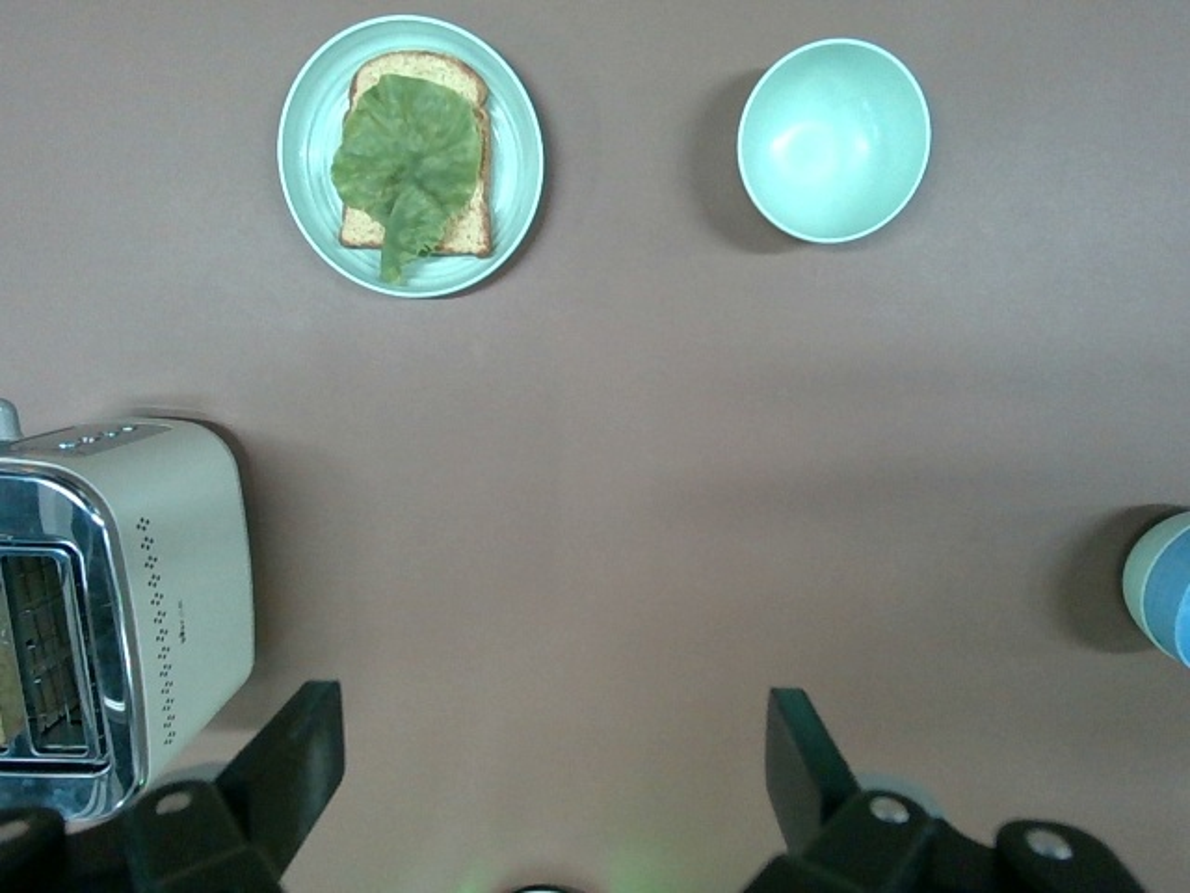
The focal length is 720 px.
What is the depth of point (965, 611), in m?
0.633
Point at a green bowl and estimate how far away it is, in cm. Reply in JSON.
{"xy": [832, 149], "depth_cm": 54.5}
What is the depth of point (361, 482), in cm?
61.6
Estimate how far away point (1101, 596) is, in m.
0.629
